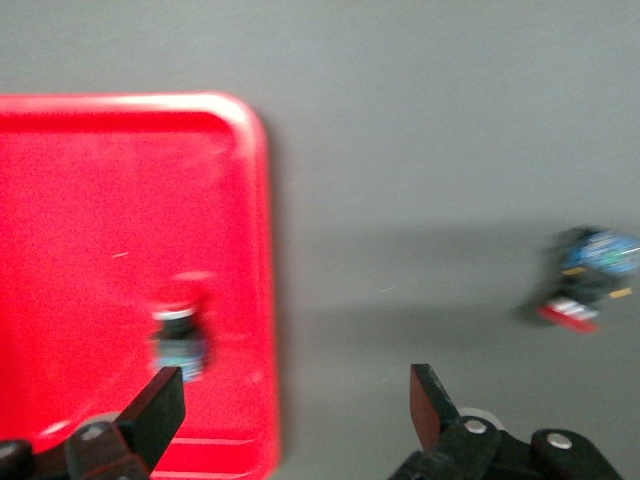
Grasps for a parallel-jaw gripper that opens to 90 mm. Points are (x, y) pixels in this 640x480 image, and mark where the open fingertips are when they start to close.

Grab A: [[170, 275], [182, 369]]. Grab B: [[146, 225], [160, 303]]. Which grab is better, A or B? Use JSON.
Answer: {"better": "A", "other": "finger_hits_object"}

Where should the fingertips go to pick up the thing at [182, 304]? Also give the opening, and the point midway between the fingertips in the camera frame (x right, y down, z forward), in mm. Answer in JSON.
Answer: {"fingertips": [[143, 318], [226, 331]], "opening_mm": 73, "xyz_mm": [-120, 70, 334]}

